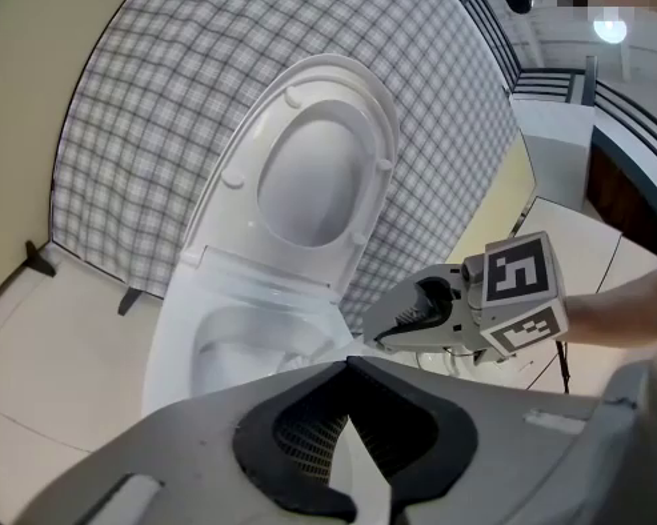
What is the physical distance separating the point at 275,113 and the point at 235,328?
40.9 cm

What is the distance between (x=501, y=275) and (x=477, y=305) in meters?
0.039

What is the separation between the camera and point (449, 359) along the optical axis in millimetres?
1118

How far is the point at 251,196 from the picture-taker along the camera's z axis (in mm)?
344

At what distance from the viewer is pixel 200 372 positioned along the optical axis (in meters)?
0.317

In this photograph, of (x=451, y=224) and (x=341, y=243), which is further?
(x=451, y=224)

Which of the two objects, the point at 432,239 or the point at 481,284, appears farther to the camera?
the point at 432,239

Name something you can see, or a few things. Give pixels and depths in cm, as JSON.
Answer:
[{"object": "bowl", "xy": [220, 340], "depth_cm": 36.2}]

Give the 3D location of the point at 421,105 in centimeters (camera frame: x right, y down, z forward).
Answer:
(36.0, -60.8, 61.1)

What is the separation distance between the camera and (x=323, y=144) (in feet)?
1.359

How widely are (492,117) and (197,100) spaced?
1.350 meters

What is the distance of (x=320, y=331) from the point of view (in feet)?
1.352

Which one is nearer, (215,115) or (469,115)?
(215,115)

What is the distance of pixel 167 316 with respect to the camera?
0.231m

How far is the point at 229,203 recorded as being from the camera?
338 mm

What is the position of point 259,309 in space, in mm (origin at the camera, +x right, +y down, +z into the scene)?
(-134, 92, 376)

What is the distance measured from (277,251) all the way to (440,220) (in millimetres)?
895

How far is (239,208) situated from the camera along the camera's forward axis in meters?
0.347
